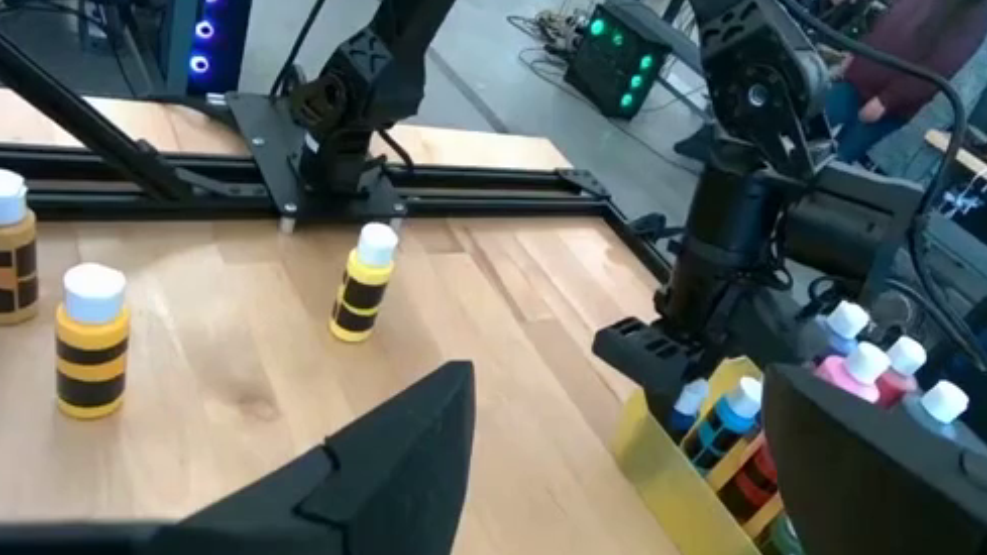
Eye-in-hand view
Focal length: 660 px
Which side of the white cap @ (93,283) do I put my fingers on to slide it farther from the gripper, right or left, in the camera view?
right

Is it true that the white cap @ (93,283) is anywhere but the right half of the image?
yes

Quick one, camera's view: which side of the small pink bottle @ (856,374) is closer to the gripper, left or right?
left

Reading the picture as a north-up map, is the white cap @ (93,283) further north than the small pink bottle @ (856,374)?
yes

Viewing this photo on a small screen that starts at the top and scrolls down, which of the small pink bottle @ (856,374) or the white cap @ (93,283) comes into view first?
the white cap

